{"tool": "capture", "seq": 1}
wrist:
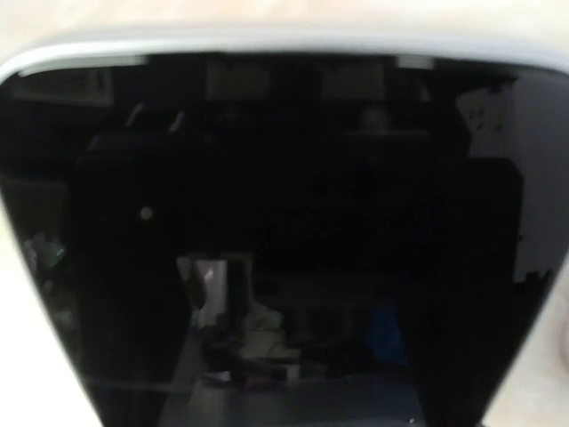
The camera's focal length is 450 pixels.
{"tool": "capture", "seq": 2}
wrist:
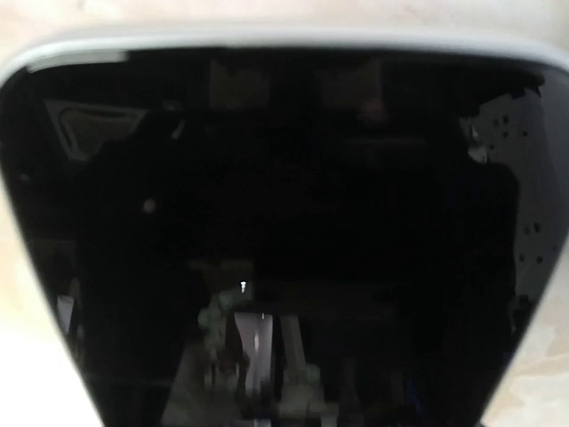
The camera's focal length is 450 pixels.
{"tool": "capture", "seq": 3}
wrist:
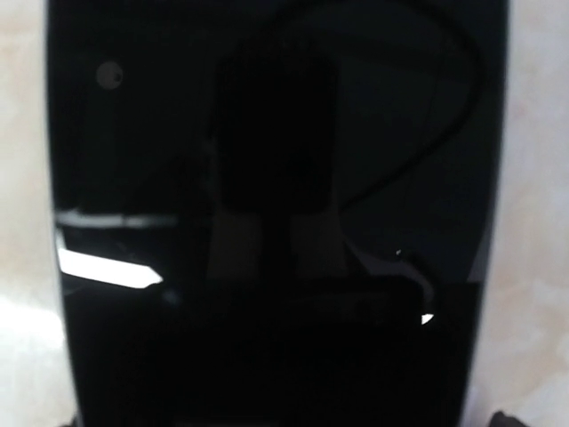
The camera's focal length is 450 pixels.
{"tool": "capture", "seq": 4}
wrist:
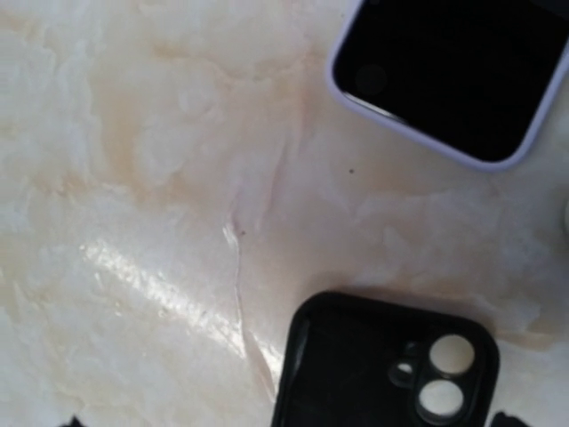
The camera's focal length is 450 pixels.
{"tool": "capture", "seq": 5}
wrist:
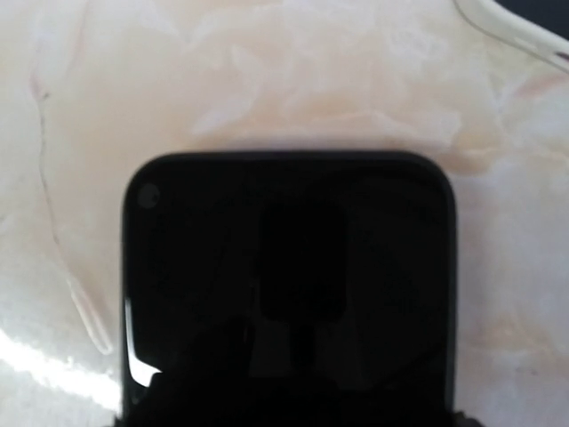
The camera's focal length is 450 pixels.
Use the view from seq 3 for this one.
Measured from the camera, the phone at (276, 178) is eighty-five millimetres away.
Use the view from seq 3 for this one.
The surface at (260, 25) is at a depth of eighty-one millimetres.
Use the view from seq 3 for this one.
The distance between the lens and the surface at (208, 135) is eighty-three millimetres.
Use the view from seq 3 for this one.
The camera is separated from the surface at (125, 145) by eighty-two millimetres.
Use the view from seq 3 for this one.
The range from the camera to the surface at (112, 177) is eighty-three millimetres.
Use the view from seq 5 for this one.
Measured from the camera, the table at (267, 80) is one hundred sixteen millimetres away.
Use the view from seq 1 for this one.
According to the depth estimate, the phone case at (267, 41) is one hundred seventy-two millimetres from the camera.
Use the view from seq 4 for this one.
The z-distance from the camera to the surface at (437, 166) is one hundred fifty-six millimetres.
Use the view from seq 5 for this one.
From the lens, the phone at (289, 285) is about one hundred five millimetres away.
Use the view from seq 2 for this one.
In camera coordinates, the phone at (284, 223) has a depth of one hundred thirty-four millimetres.
